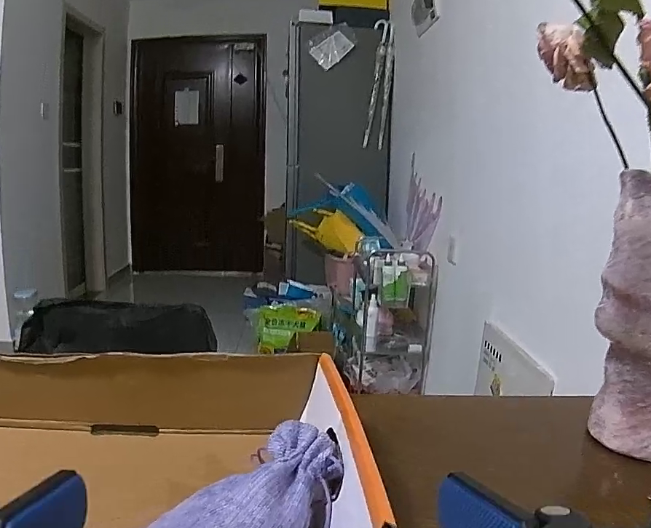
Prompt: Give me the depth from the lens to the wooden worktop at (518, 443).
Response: about 43.0 cm

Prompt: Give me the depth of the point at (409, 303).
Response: about 195.0 cm

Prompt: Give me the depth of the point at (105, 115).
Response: about 388.6 cm

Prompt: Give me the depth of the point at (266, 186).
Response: about 467.1 cm

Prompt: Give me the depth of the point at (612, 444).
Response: about 41.2 cm

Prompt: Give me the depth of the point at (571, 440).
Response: about 43.8 cm

